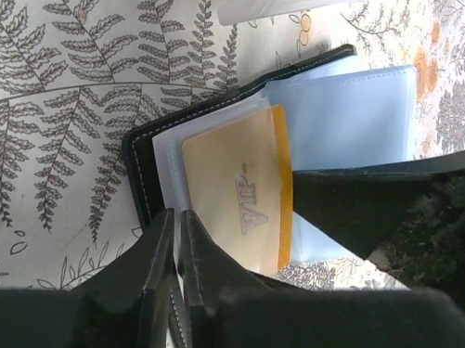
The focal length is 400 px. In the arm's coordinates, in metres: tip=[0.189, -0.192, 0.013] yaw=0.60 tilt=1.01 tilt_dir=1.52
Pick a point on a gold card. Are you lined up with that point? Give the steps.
Gold card: pixel (238, 158)
Going straight down, the gripper lands at: (162, 212)
Gap right in the image ≈ 0.027 m
Gap up in the image ≈ 0.020 m
Image right, in the arm's axes = (cos(yaw), sin(yaw)) = (cos(0.60), sin(0.60)) = (0.825, 0.565)
Image up, in the arm's axes = (-sin(yaw), cos(yaw)) = (-0.565, 0.825)
Move = gap right * image right + gap up * image up = 0.027 * (0.825, 0.565) + 0.020 * (-0.565, 0.825) = (0.011, 0.032) m
New position = tip + move = (0.189, -0.192) + (0.011, 0.032) = (0.200, -0.160) m
Distance to move = sqrt(0.011^2 + 0.032^2) = 0.034 m
Lined up (within 0.02 m)? 0.034 >= 0.02, so no
